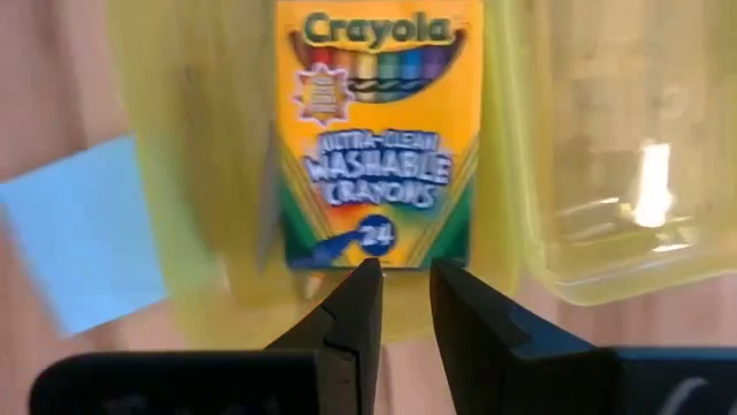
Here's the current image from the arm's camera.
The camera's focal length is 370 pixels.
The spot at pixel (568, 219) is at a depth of 18.4 centimetres.
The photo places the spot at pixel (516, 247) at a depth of 18.5 centimetres.
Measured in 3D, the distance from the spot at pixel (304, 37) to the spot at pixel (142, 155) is 10.3 centimetres.
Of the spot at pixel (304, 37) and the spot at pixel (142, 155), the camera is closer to the spot at pixel (304, 37).
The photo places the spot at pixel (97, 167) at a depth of 17.3 centimetres.
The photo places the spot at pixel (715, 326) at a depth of 19.5 centimetres.
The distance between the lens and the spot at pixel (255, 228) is 17.9 centimetres.
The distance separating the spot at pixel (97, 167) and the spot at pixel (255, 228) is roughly 7.8 centimetres.
